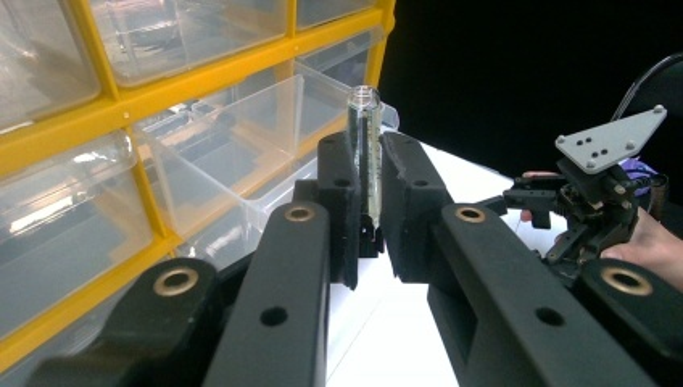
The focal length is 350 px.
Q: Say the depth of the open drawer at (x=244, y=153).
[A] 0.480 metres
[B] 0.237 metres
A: B
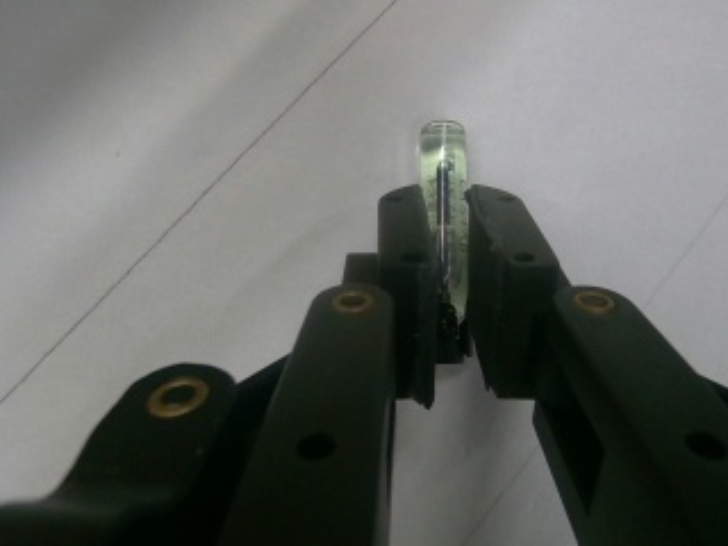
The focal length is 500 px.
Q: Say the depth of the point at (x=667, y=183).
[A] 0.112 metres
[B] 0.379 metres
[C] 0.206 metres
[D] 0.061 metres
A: A
